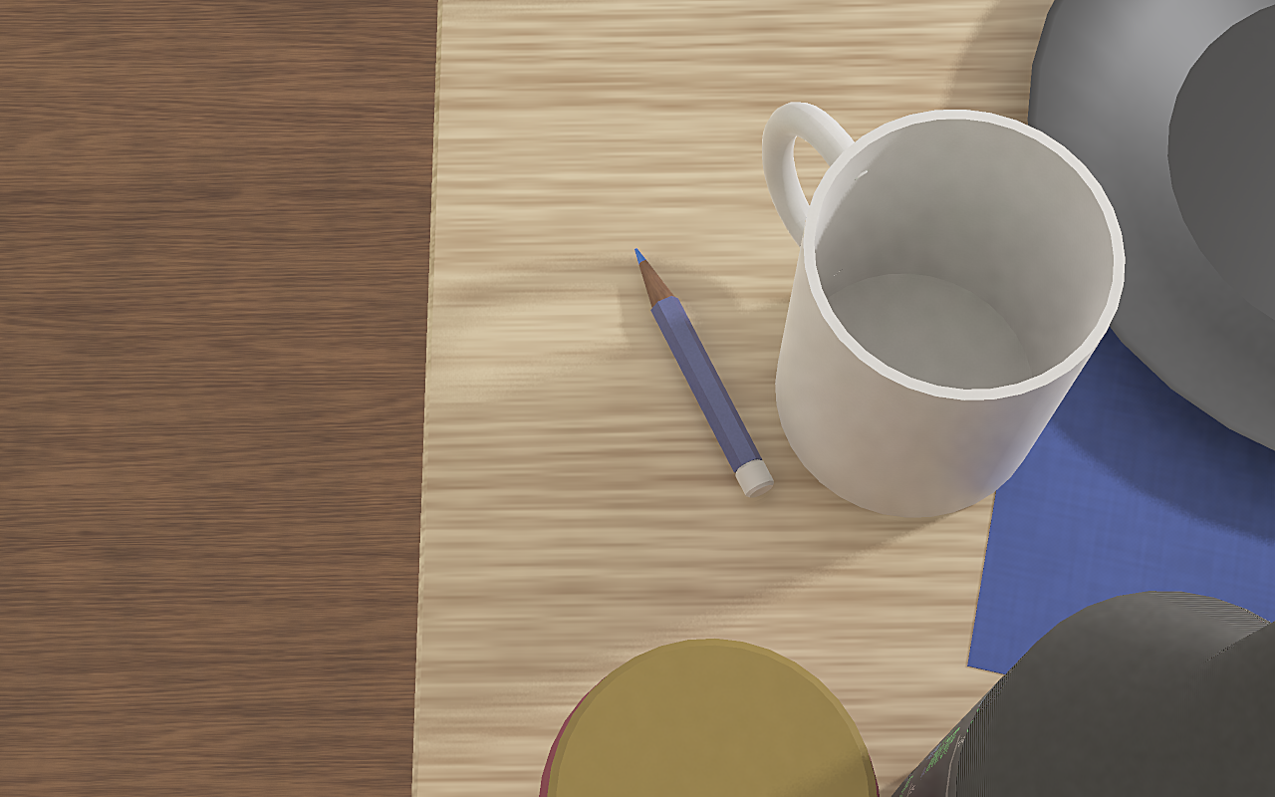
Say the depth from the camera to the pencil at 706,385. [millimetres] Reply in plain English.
The pencil at 706,385 has a depth from the camera of 558 millimetres.
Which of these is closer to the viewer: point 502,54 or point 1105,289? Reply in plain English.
Of point 502,54 and point 1105,289, the lower depth value goes to point 1105,289.
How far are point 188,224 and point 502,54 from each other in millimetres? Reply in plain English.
From point 188,224 to point 502,54 it is 1091 millimetres.
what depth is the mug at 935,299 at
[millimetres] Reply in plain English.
The mug at 935,299 sits 574 millimetres from the camera.
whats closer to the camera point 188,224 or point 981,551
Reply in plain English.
Comparing point 188,224 with point 981,551, the nearer to the camera is point 981,551.
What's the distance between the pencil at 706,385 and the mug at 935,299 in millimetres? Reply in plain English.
The distance from the pencil at 706,385 to the mug at 935,299 is 83 millimetres.
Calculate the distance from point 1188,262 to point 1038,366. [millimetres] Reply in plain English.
The distance of point 1188,262 from point 1038,366 is about 68 millimetres.
